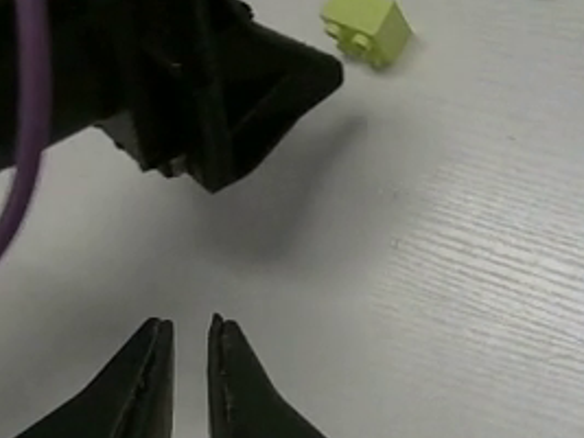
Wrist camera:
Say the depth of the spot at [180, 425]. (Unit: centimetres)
around 40.5 centimetres
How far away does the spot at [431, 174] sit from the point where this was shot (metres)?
around 0.394 metres
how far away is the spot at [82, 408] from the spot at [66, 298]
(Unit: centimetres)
around 36.4 centimetres
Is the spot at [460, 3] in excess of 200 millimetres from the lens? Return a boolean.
true
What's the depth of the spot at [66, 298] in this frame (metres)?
around 0.450 metres
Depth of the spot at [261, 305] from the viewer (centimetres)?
around 40.7 centimetres
